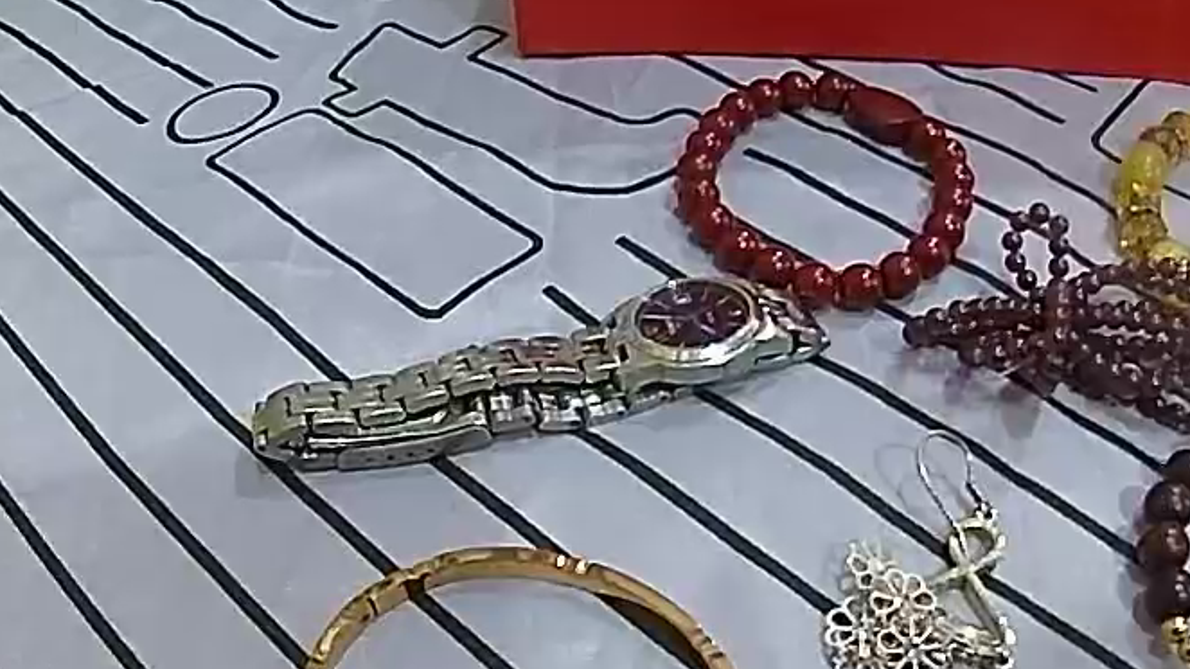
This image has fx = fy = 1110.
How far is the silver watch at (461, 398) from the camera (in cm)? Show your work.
Actual span: about 8.9 cm
Edges: (261, 453), (801, 307)
Span in pixels = sqrt((801 - 261)^2 + (453 - 307)^2) = 559 px
Distance from the camera = focal length * actual span / span in pixels = 1110 * 8.9 / 559 = 17.7 cm
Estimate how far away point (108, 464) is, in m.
0.173
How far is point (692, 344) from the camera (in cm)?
17.1
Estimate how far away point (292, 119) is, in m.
0.236
